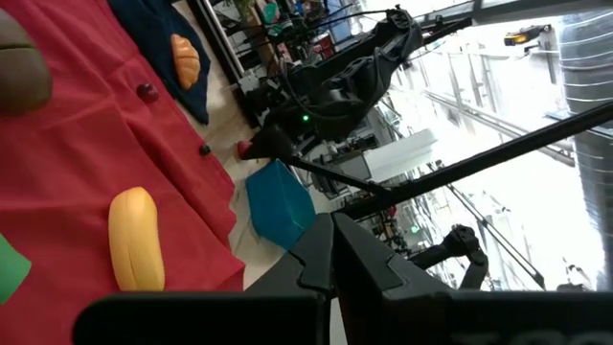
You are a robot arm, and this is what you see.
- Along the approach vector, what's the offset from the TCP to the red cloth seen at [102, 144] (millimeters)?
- 158mm
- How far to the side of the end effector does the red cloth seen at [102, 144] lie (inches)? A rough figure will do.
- left by 7in
